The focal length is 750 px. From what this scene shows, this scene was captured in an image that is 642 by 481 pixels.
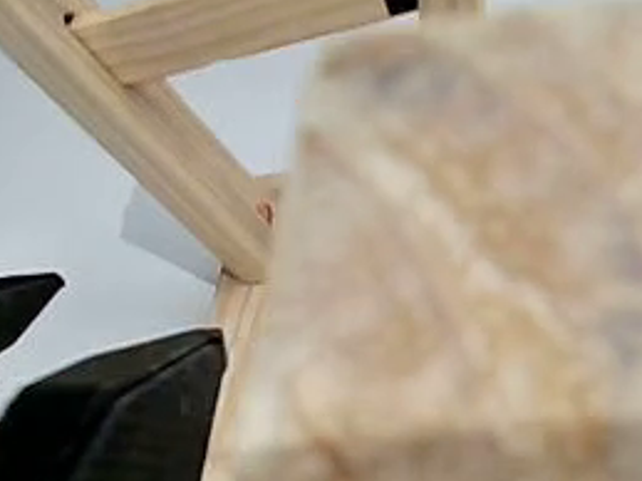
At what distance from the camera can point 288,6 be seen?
242 millimetres

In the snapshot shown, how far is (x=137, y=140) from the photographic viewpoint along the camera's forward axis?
0.880 feet

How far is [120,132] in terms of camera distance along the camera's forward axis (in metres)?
0.266

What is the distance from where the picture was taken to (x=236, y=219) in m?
0.303

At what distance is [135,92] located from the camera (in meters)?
0.264

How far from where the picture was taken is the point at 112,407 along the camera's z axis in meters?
0.072
